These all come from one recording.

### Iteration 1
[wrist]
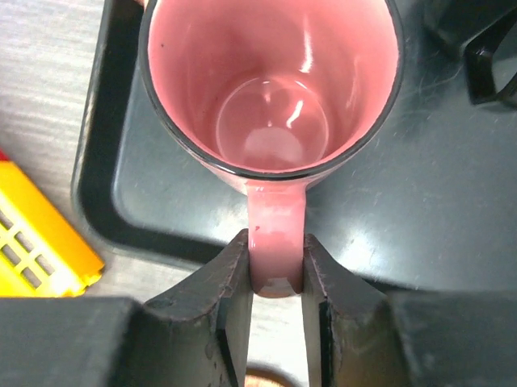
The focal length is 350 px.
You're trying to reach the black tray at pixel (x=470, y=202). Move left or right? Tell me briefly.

The answer is right.

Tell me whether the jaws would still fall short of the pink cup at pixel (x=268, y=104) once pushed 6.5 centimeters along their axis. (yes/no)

No.


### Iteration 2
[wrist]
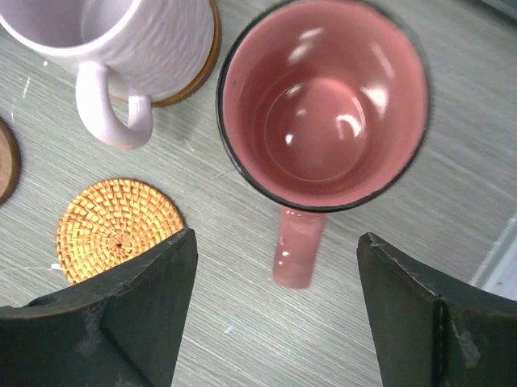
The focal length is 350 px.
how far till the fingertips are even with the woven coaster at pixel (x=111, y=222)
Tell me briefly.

That'd be 8 centimeters.

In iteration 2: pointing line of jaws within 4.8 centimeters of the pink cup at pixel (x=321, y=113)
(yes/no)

Yes.

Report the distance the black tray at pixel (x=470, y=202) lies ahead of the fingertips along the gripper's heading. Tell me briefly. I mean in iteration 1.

6 centimeters ahead.

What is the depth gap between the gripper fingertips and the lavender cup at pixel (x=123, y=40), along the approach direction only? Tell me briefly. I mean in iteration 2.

About 9 centimeters, forward only.

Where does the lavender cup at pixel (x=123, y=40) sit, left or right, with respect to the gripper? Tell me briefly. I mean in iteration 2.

I'd say left.

